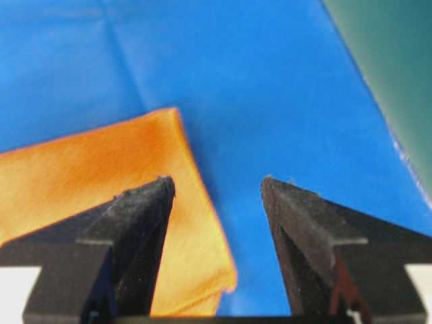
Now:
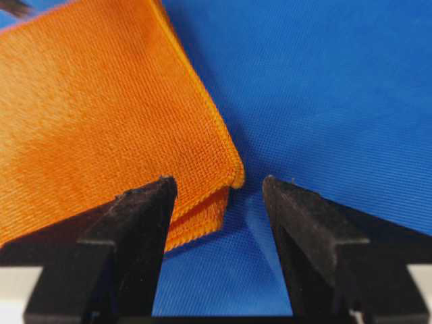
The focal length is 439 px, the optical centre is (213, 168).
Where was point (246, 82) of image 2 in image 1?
[237, 206]
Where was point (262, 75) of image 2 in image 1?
[250, 202]
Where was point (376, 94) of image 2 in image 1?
hidden
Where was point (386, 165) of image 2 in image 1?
hidden
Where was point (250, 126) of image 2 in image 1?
[236, 241]
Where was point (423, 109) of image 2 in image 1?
hidden
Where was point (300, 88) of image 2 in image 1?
hidden
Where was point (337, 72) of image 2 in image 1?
hidden
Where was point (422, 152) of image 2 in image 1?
hidden
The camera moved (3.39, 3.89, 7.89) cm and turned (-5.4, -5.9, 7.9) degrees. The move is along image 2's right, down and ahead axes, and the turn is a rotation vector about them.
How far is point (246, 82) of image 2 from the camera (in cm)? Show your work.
In image 1: (237, 206)
Lens distortion: small
Corrected for the turn = (237, 206) rotated by (5.4, 5.9, -7.9) degrees = (285, 158)
Parallax in y = 158 - 82 = 76 px
Pixels from centre = 158 - 168 = -10 px
Depth = (focal length * move down - pixels from centre * move ahead) / parallax = (439 * 3.89 - (-10) * 7.89) / 76 = (1707.71 - (-78.9)) / 76 = 1786.61 / 76 = 23.5 cm
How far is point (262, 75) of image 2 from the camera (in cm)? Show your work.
In image 1: (250, 202)
Lens distortion: small
Corrected for the turn = (250, 202) rotated by (5.4, 5.9, -7.9) degrees = (297, 152)
Parallax in y = 152 - 75 = 77 px
Pixels from centre = 152 - 168 = -16 px
Depth = (focal length * move down - pixels from centre * move ahead) / parallax = (439 * 3.89 - (-16) * 7.89) / 77 = (1707.71 - (-126.24)) / 77 = 1833.95 / 77 = 23.8 cm
